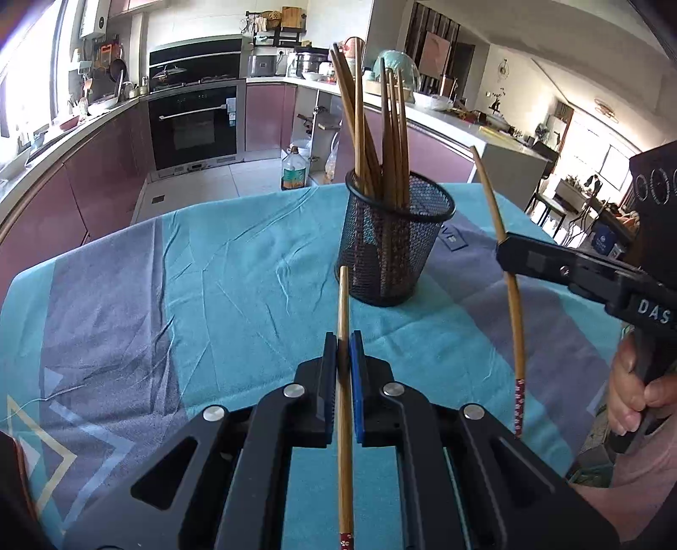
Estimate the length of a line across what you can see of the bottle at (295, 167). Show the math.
True size ≈ 17.3 cm
Edge pixels: (281, 167), (307, 168)
Size in pixels = √((307 - 281)² + (168 - 167)²) = 26 px
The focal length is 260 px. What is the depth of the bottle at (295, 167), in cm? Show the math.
Distance from the camera = focal length × true size / size in pixels = 260 × 17.3 / 26 = 173.0 cm
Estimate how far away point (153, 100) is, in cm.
126.5
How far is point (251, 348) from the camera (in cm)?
17.6
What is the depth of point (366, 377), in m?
0.086
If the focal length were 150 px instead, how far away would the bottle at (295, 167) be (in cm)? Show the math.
Distance from the camera = focal length × true size / size in pixels = 150 × 17.3 / 26 = 99.8 cm
